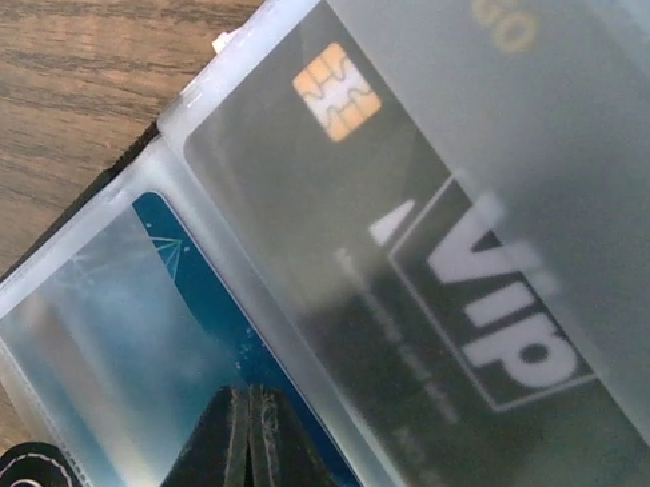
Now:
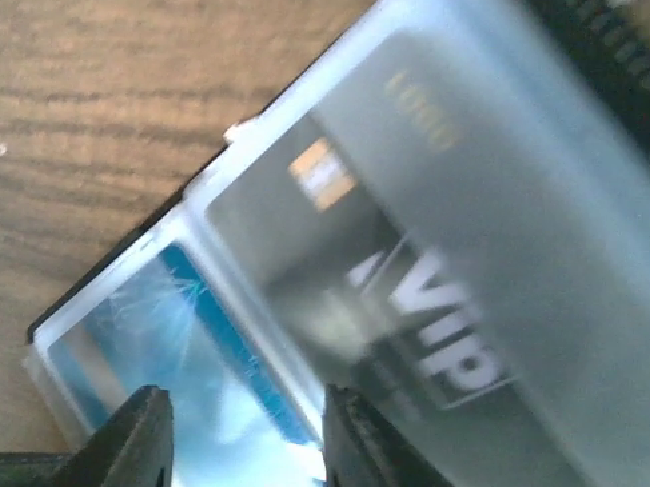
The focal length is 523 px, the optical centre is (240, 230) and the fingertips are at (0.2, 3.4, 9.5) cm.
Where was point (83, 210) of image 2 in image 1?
[84, 119]
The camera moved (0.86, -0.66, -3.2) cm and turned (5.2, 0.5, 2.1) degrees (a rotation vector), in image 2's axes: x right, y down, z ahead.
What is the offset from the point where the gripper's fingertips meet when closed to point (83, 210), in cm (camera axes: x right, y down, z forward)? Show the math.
In image 1: (84, 119)
Lens distortion: small
With the camera's turn undone = (84, 119) rotated by (-5.2, -0.5, -2.1) degrees = (78, 173)
Disparity in y = 173 - 210 = -37 px
Pixels from centre = 173 - 230 = -57 px
Depth = (focal length * move down - pixels from centre * move ahead) / disparity = (523 * (-0.66) - (-57) * (-3.2)) / (-37) = (-345.18 - 182.4) / (-37) = -527.58 / (-37) = 14.3 cm
Right of the camera = (x - centre x) * depth / focal length = (83 - 240) * 14.3 / 523 = -4.3 cm
Down from the camera = (y - centre y) * depth / focal length = (210 - 230) * 14.3 / 523 = -0.5 cm
Offset = (right, down, depth) - fingertips = (-4.3, -0.5, 14.3) - (0.2, 3.4, 9.5) = (-4.5, -3.9, 4.8) cm
Between the fingers? no
